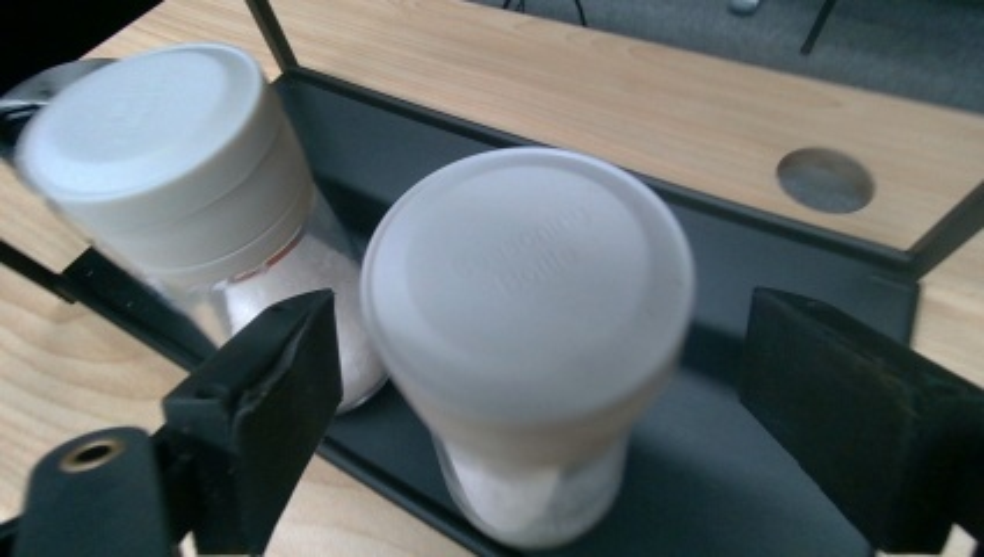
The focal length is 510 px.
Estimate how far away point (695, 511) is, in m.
0.186
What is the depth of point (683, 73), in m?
0.340
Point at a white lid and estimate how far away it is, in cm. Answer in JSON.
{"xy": [527, 268], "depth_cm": 8.5}
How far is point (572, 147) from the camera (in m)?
0.310
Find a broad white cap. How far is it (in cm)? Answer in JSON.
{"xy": [161, 156], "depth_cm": 10.6}
